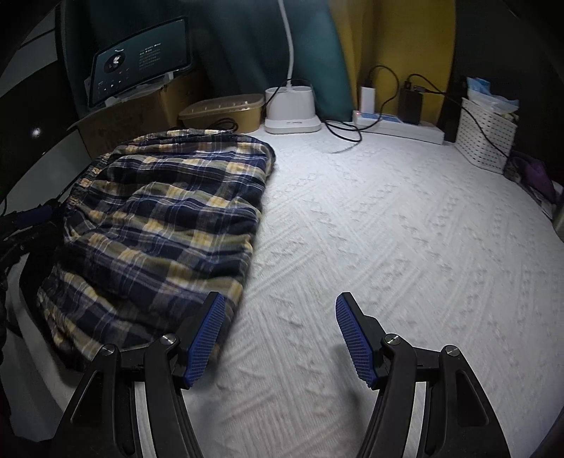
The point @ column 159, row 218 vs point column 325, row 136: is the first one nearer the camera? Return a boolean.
true
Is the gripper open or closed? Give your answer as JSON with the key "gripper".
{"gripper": "open"}
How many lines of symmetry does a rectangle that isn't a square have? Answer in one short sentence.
A rectangle that isn't a square has two lines of symmetry.
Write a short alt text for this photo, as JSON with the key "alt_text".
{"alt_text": "Blue-tipped gripper fingers in front of a table with a white textured cover and a crumpled plaid cloth on the left."}
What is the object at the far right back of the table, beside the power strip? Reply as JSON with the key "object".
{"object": "white perforated basket"}
